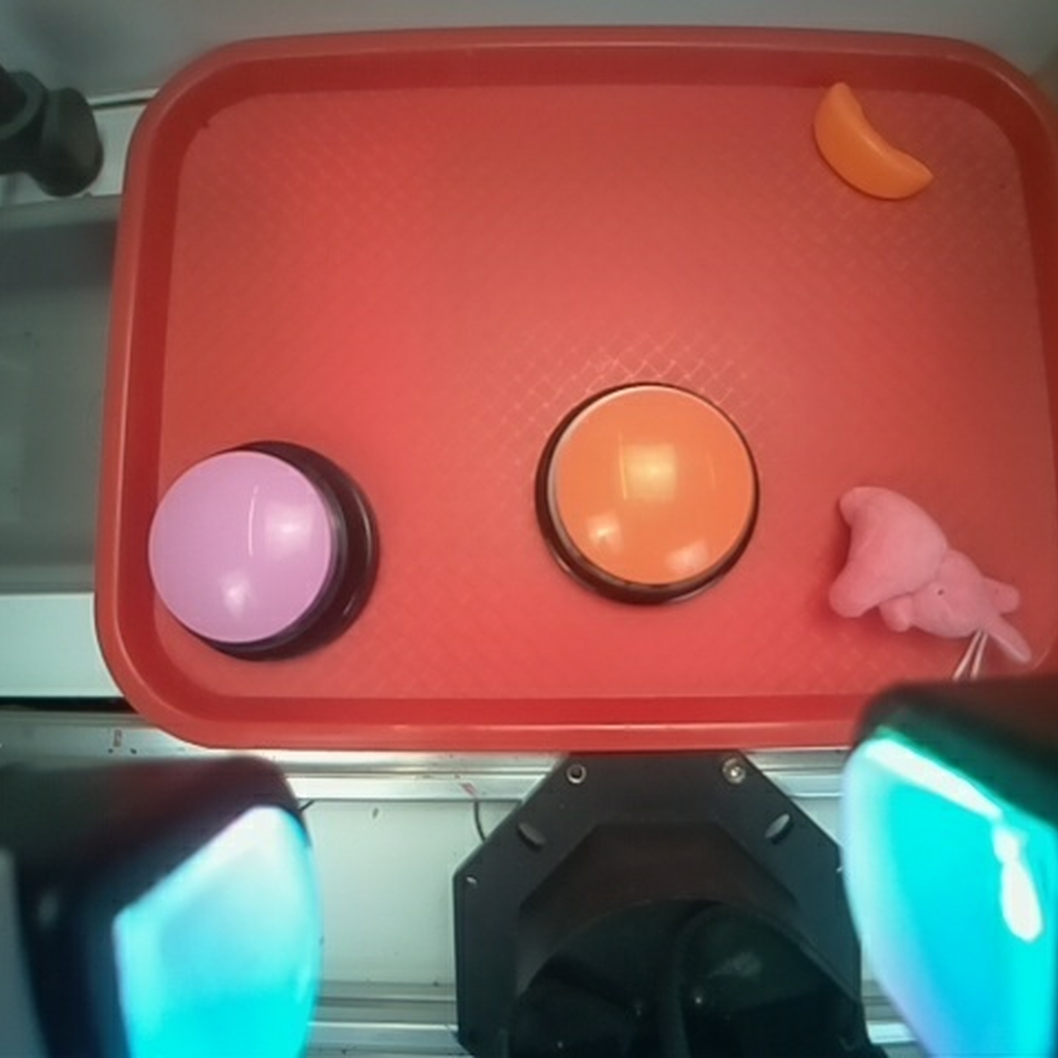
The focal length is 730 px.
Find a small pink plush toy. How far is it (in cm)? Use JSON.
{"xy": [918, 571], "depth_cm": 28.1}
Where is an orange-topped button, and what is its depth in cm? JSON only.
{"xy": [649, 490], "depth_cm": 26.3}
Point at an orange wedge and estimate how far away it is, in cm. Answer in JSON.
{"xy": [871, 144], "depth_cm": 30.3}
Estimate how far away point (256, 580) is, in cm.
26.1
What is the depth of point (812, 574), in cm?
29.8
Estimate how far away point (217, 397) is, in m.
0.300
